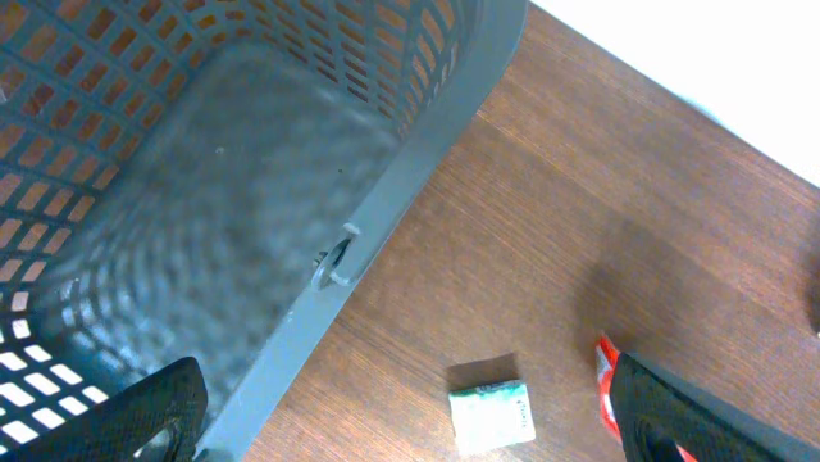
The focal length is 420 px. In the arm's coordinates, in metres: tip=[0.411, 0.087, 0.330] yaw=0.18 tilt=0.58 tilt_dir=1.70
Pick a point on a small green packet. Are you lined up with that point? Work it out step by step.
Small green packet: at (493, 425)
Where the gripper would land: (399, 305)
Gap right in the picture: about 0.093 m
Gap up in the picture: about -0.111 m
Picture right, in the arm's axes = (cos(yaw), sin(yaw)) = (cos(0.18), sin(0.18)) = (0.984, 0.179)
Picture up, in the arm's axes = (-sin(yaw), cos(yaw)) = (-0.179, 0.984)
Move = gap right * picture right + gap up * picture up = 0.093 * (0.984, 0.179) + (-0.111) * (-0.179, 0.984) = (0.111, -0.093) m
Target = tip + move = (0.411, 0.087) + (0.111, -0.093) = (0.522, -0.006) m
Length of the move = sqrt(0.111^2 + (-0.093)^2) = 0.145 m
Lined up (within 0.02 m)? 0.145 >= 0.02, so no
